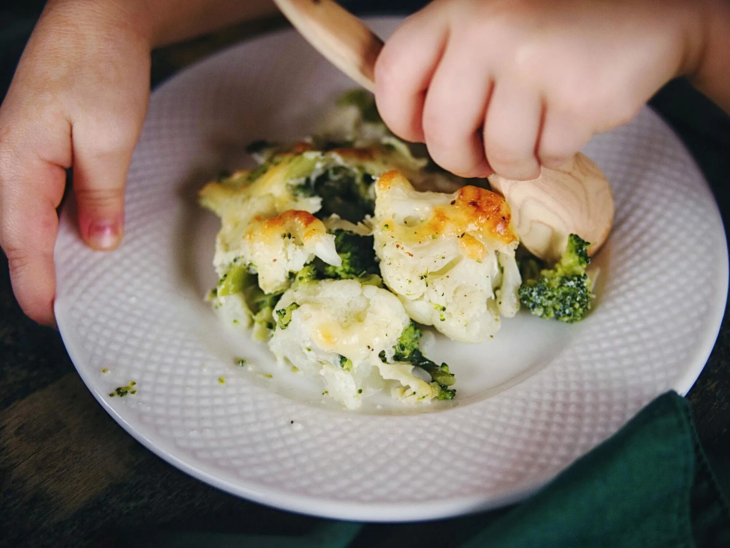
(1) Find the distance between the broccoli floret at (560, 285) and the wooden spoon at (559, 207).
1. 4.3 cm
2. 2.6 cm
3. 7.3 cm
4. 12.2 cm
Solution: 2
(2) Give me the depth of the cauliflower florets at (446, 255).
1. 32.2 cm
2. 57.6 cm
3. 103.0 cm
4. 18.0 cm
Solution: 1
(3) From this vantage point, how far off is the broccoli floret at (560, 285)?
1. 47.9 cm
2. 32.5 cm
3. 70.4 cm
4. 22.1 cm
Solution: 2
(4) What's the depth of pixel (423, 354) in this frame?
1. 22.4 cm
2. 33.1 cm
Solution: 2
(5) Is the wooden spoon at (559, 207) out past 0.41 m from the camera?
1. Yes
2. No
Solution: 2
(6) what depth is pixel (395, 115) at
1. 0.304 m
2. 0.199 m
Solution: 1
